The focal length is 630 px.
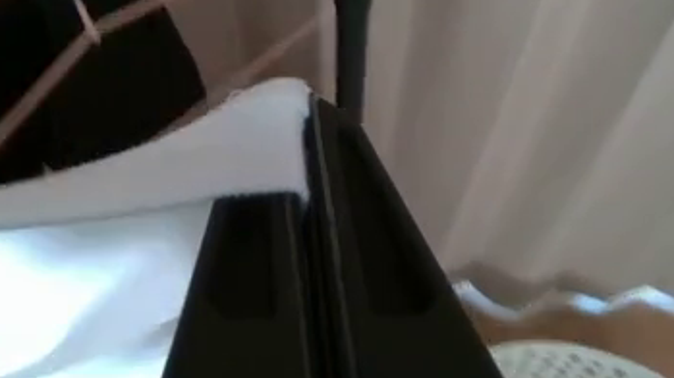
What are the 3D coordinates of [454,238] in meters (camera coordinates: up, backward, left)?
(-0.085, -1.177, -0.204)

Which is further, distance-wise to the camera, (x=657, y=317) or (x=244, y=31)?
(x=657, y=317)

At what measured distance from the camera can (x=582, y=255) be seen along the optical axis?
4.055 ft

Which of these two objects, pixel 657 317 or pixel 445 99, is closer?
pixel 445 99

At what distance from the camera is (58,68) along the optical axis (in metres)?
0.500

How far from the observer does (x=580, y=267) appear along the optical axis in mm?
1280

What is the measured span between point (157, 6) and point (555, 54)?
46.9 centimetres

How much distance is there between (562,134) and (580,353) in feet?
1.394

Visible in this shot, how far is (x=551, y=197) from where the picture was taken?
3.462 ft

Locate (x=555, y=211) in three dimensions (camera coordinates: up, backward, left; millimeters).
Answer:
(-33, -1091, -349)

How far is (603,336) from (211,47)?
1.151m

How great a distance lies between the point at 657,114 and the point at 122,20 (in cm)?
68.9

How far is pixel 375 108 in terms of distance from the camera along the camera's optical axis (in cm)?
86.9

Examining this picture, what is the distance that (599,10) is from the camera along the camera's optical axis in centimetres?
71.7

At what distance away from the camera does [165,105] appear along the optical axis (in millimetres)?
611

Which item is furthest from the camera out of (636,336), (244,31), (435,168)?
(636,336)

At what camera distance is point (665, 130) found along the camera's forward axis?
35.41 inches

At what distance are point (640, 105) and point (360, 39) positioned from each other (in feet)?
1.928

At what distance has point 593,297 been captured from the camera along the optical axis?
142.3 centimetres

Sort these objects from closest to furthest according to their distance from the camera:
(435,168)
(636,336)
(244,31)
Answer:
(244,31), (435,168), (636,336)

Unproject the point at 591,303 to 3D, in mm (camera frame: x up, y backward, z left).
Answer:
(-248, -1493, -549)

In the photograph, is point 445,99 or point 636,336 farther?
point 636,336

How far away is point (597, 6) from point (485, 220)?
488 millimetres
